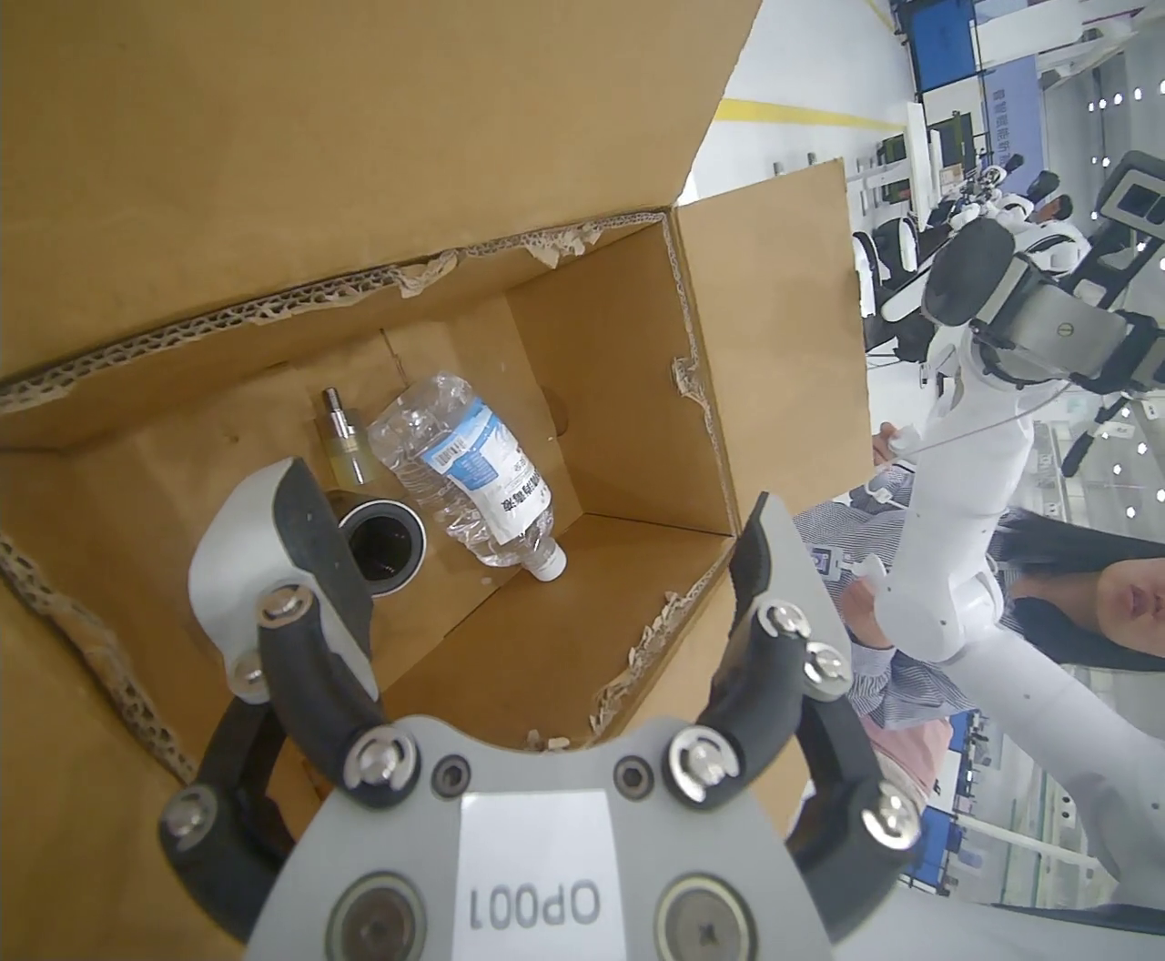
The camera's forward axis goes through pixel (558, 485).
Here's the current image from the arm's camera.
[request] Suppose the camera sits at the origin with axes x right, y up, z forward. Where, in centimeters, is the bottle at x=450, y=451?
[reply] [-6.2, 1.4, 26.4]
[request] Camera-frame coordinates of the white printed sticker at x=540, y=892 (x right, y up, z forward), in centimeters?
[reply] [-0.2, -5.1, 5.1]
